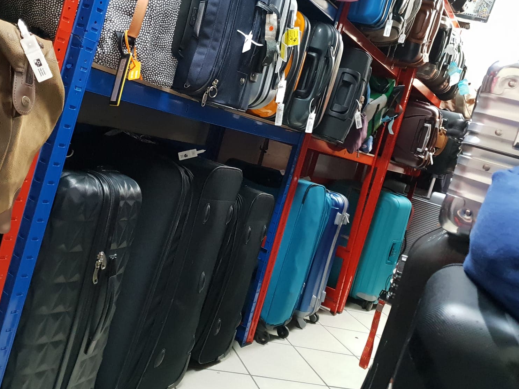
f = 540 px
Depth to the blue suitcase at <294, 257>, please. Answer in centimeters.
225.0 centimeters

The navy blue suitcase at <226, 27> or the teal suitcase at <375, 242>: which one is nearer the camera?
the navy blue suitcase

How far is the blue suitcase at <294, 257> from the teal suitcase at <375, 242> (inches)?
40.8 inches

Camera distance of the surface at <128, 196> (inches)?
49.3 inches

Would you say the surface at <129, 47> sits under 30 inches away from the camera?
no

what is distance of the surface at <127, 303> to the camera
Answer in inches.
56.5 inches

